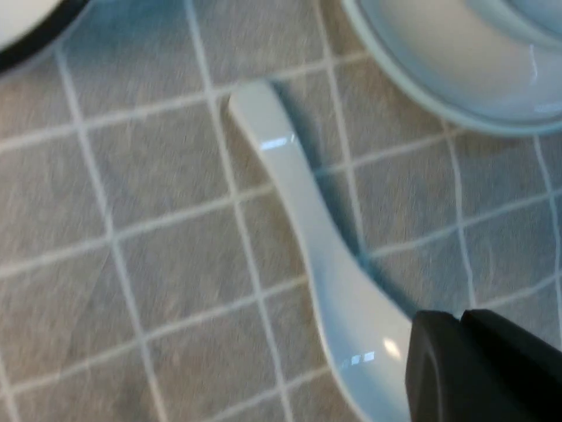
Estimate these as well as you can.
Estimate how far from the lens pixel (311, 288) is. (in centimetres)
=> 20.9 centimetres
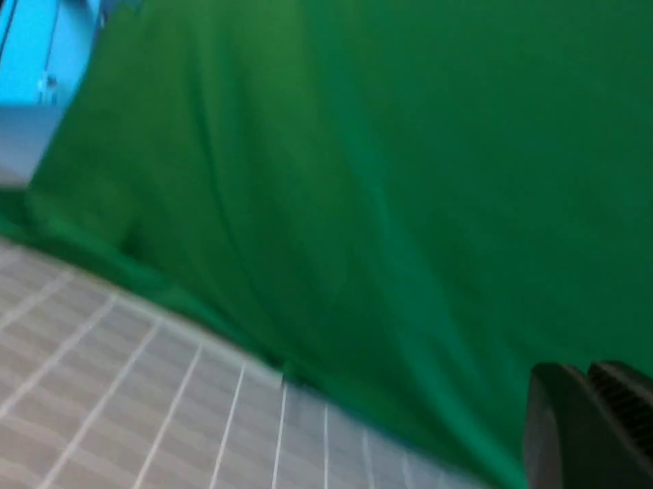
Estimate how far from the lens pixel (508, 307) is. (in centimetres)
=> 63.5 centimetres
